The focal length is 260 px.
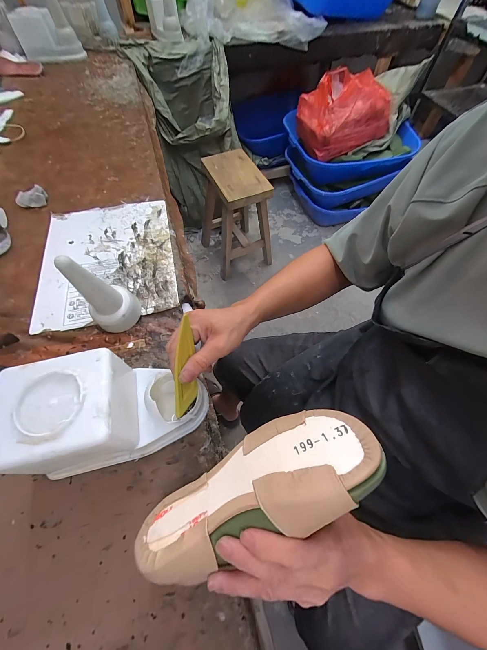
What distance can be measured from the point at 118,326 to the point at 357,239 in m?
0.372

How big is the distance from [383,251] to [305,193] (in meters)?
1.179

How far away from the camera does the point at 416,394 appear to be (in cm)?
29.4

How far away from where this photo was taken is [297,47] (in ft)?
3.617

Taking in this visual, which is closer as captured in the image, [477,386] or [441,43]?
[477,386]

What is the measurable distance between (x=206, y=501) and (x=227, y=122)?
4.439 feet

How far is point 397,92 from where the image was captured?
3.726 feet

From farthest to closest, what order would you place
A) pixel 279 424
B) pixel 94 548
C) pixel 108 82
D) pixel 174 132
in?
pixel 174 132 → pixel 108 82 → pixel 94 548 → pixel 279 424

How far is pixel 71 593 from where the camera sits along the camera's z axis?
10.50 inches

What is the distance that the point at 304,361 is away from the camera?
535 millimetres

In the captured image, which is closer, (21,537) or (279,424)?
(279,424)

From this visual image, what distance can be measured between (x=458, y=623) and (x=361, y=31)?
1.877m

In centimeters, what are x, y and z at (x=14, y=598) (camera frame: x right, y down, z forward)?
(-23.5, 28.0, 26.3)

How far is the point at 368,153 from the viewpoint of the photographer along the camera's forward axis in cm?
121.0

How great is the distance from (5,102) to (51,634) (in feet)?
4.022

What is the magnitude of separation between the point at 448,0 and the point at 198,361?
2.040m

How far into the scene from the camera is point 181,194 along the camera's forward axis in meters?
1.304

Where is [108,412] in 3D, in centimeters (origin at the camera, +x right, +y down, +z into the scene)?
(-12.9, 8.4, 24.6)

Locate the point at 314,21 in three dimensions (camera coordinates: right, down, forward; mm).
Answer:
(295, -1255, 1063)

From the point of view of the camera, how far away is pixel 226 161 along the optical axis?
3.405 feet

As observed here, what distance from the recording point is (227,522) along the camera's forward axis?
21.1cm

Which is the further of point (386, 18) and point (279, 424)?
point (386, 18)

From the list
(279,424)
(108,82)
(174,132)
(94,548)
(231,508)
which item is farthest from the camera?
(174,132)
